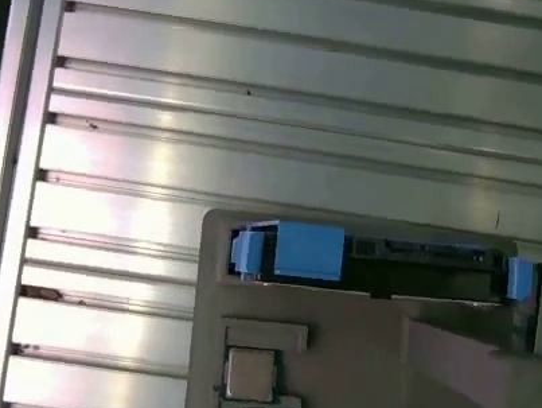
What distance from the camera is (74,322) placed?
35.0 centimetres

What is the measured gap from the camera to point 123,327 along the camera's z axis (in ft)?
1.159

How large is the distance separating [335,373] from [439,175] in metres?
0.156

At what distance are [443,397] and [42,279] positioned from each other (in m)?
0.284

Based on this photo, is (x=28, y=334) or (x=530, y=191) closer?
(x=28, y=334)

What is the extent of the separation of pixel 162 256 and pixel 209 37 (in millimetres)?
157

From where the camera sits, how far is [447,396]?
364 mm

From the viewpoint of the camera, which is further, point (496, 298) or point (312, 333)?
point (312, 333)

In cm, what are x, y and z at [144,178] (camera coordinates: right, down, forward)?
(-8.7, -1.7, 36.4)

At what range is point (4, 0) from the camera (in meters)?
1.199

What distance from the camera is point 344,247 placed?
0.214m

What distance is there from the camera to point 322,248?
209mm

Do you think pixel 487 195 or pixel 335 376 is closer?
pixel 335 376

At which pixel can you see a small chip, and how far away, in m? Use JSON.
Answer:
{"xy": [252, 373], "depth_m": 0.341}

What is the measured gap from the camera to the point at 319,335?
0.357 metres

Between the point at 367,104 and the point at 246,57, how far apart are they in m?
0.091

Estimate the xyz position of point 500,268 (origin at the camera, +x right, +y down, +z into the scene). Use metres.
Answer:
(0.092, 0.026, 0.220)

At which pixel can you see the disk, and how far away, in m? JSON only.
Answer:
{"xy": [303, 251], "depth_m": 0.208}

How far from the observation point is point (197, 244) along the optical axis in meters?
0.363
